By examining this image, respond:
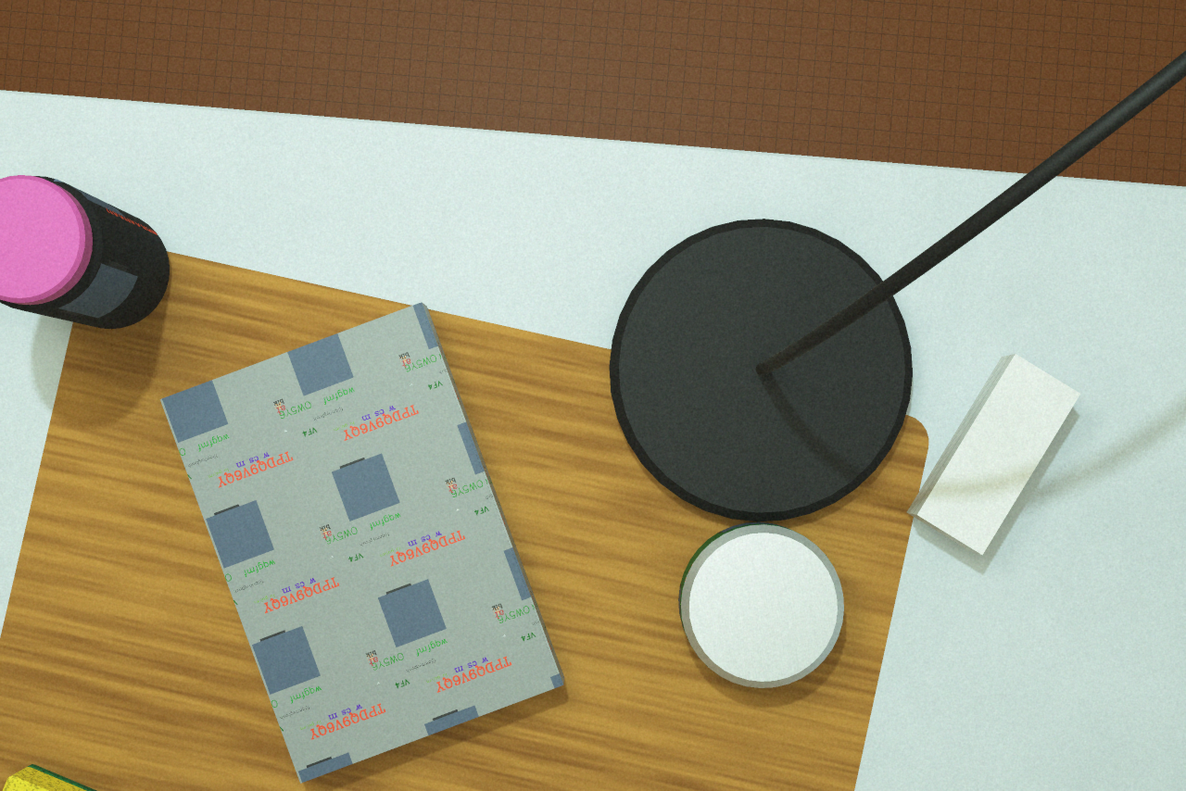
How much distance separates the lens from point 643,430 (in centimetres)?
86.9

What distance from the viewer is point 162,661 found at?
884mm

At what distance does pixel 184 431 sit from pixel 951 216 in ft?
1.399

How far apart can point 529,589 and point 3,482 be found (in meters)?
0.292

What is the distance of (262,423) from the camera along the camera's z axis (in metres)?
0.860

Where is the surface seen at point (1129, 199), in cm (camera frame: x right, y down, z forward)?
(29.2, -10.7, 89.0)

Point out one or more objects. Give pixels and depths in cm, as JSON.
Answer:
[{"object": "block", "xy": [993, 453], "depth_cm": 85.6}, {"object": "can", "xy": [761, 605], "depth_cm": 84.9}]

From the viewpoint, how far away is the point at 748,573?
84.9 cm

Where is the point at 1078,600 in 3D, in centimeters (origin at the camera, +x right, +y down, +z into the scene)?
(26.2, 11.1, 88.4)

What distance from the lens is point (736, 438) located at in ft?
2.849

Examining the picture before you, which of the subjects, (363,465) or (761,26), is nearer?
(363,465)

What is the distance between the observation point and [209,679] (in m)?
0.884

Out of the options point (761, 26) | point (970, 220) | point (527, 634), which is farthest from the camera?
point (761, 26)

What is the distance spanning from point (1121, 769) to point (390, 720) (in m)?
0.393

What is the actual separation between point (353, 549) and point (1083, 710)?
0.401 meters

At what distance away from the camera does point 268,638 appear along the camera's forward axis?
2.813ft

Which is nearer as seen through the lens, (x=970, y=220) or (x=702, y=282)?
(x=970, y=220)

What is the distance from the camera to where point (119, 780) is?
88.2cm
